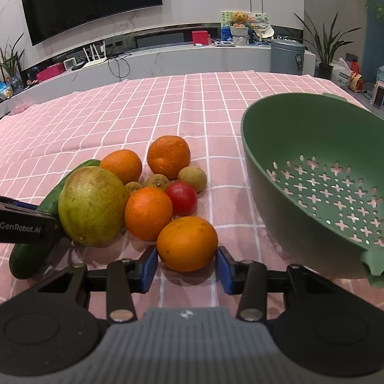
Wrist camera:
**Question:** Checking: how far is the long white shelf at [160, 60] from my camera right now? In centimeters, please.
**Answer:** about 138.5 cm

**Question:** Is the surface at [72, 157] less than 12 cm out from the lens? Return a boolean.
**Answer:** false

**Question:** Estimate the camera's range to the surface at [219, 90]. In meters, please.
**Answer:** about 0.402 m

